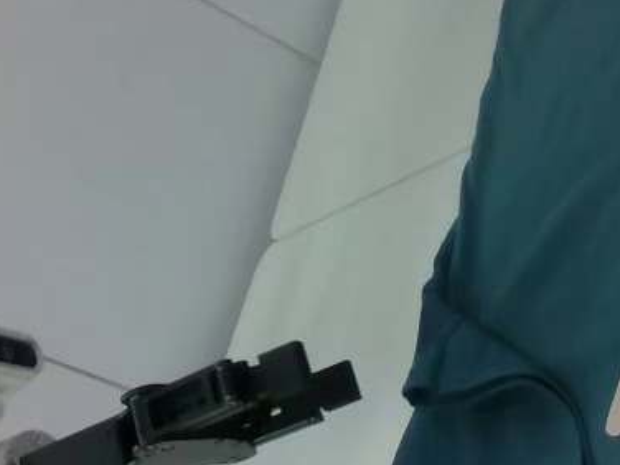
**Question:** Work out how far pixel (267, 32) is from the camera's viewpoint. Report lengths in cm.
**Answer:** 98.3

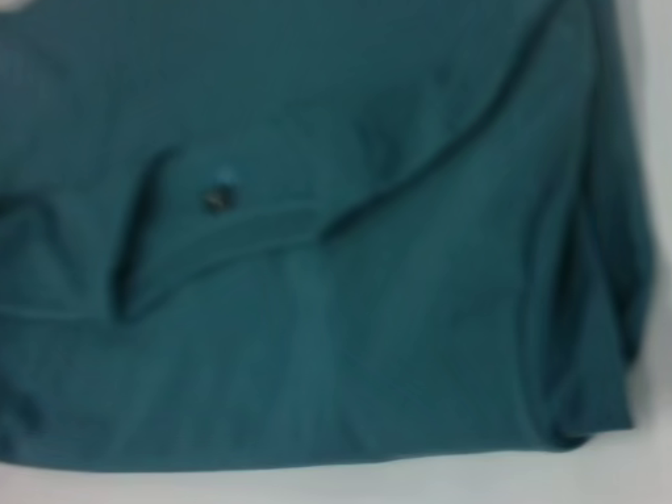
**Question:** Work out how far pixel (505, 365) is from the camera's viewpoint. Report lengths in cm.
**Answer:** 31.3

